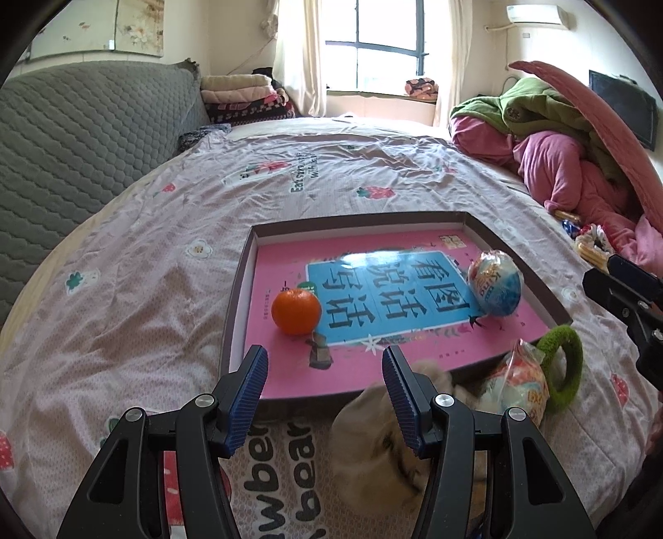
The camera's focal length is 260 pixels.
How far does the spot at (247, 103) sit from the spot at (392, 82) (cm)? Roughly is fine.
234 cm
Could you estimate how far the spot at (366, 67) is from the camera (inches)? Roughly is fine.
95 in
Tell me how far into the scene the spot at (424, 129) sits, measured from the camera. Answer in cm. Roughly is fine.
109 cm
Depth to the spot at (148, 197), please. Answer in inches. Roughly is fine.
18 in
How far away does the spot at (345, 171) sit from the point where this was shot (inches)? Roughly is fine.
20 in
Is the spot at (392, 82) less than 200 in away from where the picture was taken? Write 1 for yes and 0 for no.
1
